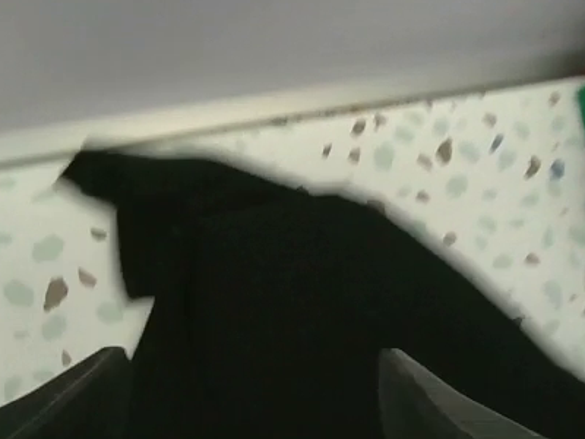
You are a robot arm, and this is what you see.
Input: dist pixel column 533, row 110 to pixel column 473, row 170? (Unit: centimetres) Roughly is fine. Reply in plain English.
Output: The distance of pixel column 533, row 110 from pixel column 473, row 170 is about 8 cm.
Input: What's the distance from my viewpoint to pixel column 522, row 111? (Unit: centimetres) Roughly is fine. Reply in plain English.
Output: In camera coordinates, pixel column 522, row 111 has a depth of 46 cm.
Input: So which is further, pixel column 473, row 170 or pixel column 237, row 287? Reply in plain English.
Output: Measured from the camera, the farther of pixel column 473, row 170 and pixel column 237, row 287 is pixel column 473, row 170.
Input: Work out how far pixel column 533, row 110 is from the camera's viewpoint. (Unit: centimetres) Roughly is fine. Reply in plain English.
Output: The picture puts pixel column 533, row 110 at a depth of 46 cm.
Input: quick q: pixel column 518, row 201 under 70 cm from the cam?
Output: yes
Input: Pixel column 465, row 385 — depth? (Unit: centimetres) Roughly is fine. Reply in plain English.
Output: Pixel column 465, row 385 lies at roughly 35 cm from the camera.
